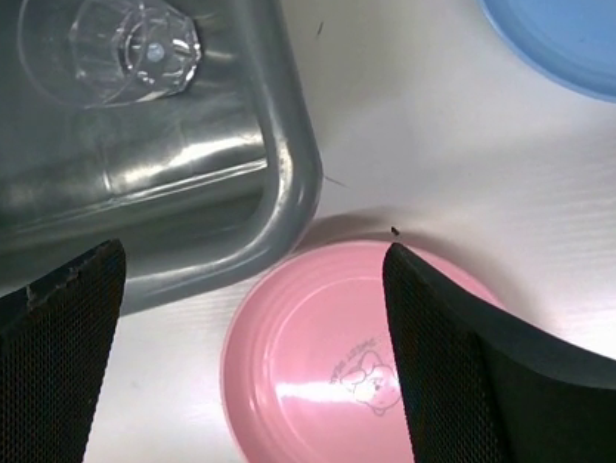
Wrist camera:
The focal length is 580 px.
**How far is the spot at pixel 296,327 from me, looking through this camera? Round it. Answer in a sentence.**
I'd say 40 centimetres.

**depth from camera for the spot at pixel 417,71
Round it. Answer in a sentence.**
The camera is 35 centimetres from the spot at pixel 417,71.

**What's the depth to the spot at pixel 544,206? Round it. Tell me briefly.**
Roughly 35 centimetres from the viewpoint.

